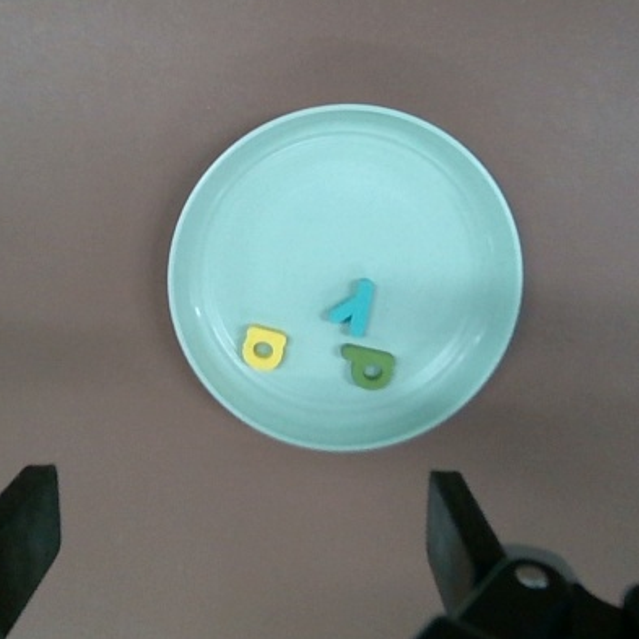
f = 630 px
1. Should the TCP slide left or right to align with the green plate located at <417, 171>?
right
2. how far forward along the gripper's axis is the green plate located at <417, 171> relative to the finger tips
roughly 204mm
